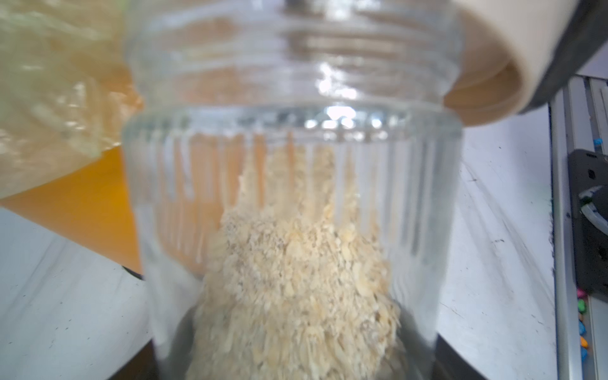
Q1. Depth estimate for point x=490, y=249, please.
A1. Looks like 23.9 centimetres.

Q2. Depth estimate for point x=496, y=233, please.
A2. Looks like 24.7 centimetres.

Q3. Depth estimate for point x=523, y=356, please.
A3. Looks like 18.5 centimetres.

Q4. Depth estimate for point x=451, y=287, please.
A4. Looks like 22.0 centimetres.

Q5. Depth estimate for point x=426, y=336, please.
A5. Looks like 7.1 centimetres.

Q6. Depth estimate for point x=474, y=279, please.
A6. Looks like 22.3 centimetres.

